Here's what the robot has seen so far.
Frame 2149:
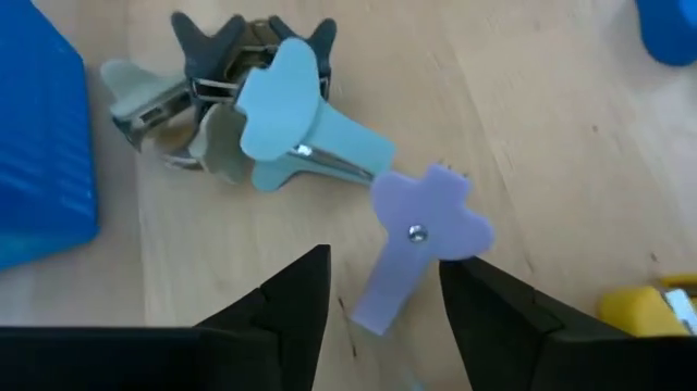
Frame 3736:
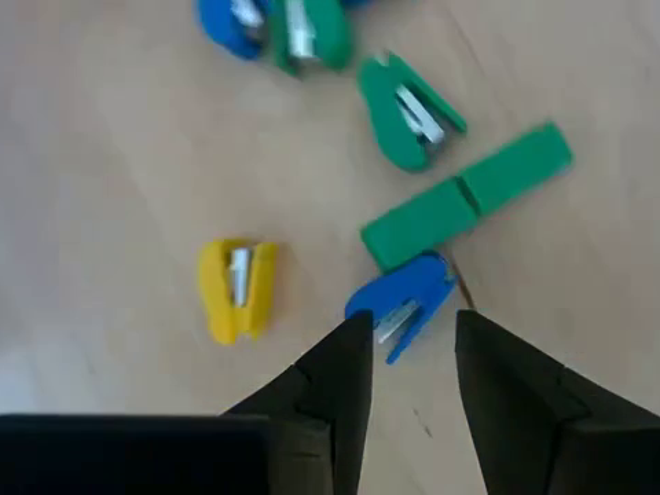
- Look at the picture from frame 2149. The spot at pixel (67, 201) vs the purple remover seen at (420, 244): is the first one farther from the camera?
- yes
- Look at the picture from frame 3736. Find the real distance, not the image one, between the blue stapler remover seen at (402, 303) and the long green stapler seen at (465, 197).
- about 43mm
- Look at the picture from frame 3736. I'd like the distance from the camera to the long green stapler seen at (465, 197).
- about 151mm
